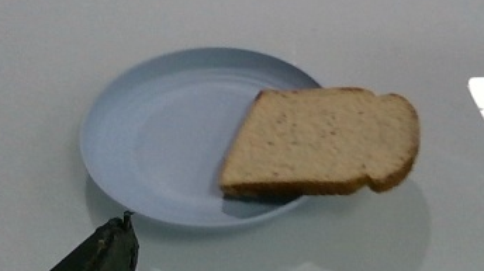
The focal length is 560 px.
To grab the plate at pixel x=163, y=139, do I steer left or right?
left

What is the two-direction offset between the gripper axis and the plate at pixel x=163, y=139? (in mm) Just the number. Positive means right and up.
[-114, -186]

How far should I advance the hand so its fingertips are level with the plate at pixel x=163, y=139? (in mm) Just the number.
287

